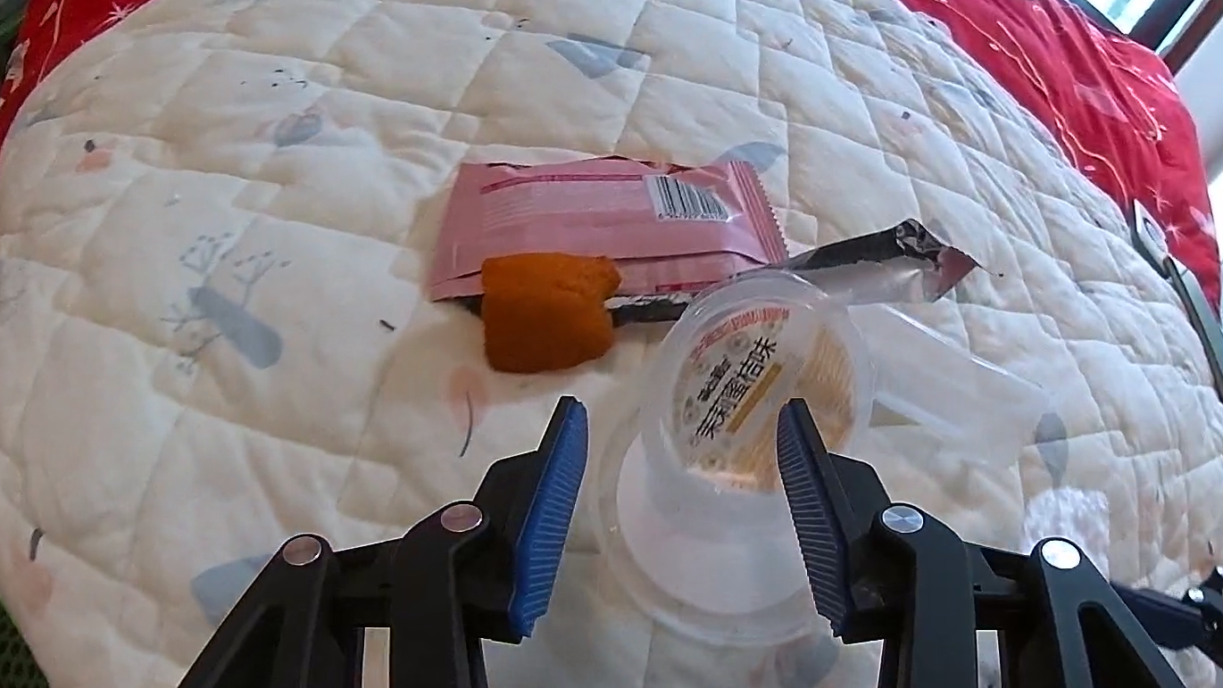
Where is the orange chunk at (546, 323) vertically in the frame compared to the pink wrapper at (609, 216), up or down?
down
Which side of the pink wrapper at (609, 216) is the silver foil wrapper at (894, 256) on in the image, left or right?
right
Is the orange chunk at (546, 323) too broad to fit between fingers with a 0.018 metres opening? (Y/N)
Y
Relative to the orange chunk at (546, 323), which way is the silver foil wrapper at (894, 256) in the photo: right or left?
right
